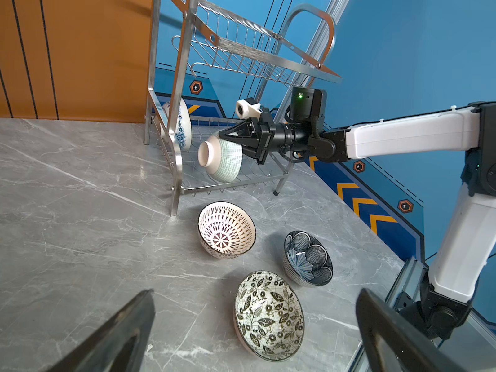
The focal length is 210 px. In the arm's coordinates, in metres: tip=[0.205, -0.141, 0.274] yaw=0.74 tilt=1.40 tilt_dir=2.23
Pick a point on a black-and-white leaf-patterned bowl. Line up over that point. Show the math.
Black-and-white leaf-patterned bowl: at (268, 316)
Where the gripper would land: below the image
Offset right in the image: about 0.135 m
Offset up in the image: about 0.105 m
Image right, in the arm's axes = (cos(yaw), sin(yaw)) = (cos(0.74), sin(0.74)) = (0.738, 0.674)
Image up, in the arm's axes = (-sin(yaw), cos(yaw)) = (-0.674, 0.738)
Move = offset right * image right + offset up * image up = 0.135 * (0.738, 0.674) + 0.105 * (-0.674, 0.738) = (0.029, 0.168) m
Goal = tip + move = (0.205, -0.141) + (0.029, 0.168) = (0.234, 0.027) m
Length of the move = sqrt(0.029^2 + 0.168^2) = 0.170 m
Lined up to begin with (within 0.02 m)? 0.170 >= 0.02, so no
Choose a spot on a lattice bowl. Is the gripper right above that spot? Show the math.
Lattice bowl: at (227, 226)
Where the gripper would land: below the image
Offset right in the image: about 0.040 m
Offset up in the image: about 0.249 m
Image right, in the arm's axes = (cos(yaw), sin(yaw)) = (cos(0.74), sin(0.74)) = (0.738, 0.674)
Image up, in the arm's axes = (-sin(yaw), cos(yaw)) = (-0.674, 0.738)
Move = offset right * image right + offset up * image up = 0.040 * (0.738, 0.674) + 0.249 * (-0.674, 0.738) = (-0.138, 0.211) m
Goal = tip + move = (0.205, -0.141) + (-0.138, 0.211) = (0.067, 0.070) m
Length of the move = sqrt((-0.138)^2 + 0.211^2) = 0.252 m
Lined up (within 0.02 m)? 0.252 >= 0.02, so no
